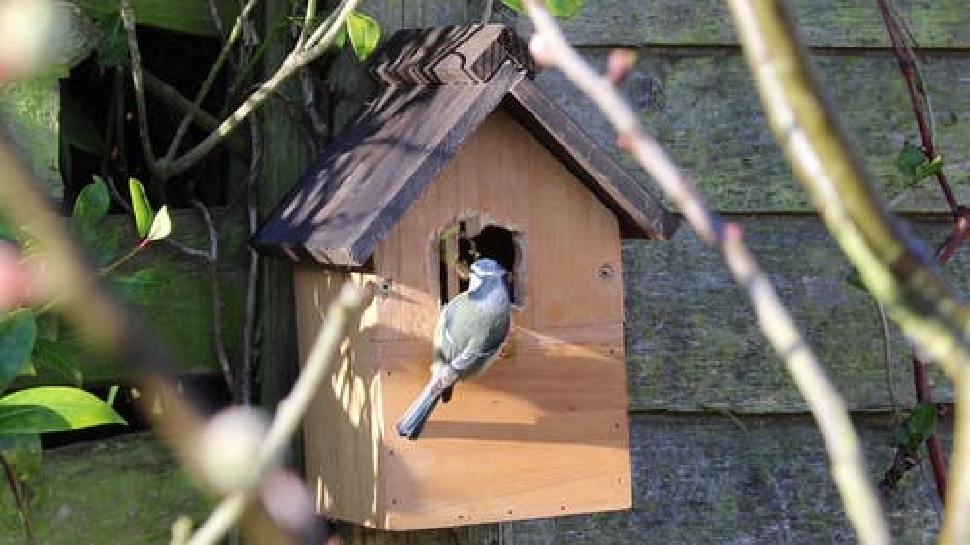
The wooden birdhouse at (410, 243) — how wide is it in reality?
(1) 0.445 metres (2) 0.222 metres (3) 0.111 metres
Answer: 2
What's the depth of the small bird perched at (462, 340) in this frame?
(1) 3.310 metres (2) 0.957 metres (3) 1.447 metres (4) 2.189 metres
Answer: 3
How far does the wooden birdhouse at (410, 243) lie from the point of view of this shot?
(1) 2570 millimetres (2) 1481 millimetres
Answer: 2
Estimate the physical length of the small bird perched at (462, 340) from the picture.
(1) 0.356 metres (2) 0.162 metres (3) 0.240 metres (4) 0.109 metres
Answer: 4
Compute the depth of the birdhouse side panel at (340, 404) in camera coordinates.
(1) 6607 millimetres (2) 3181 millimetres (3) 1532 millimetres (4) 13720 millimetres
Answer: 3
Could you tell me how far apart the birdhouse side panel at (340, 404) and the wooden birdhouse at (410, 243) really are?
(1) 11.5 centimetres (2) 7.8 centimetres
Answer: 1
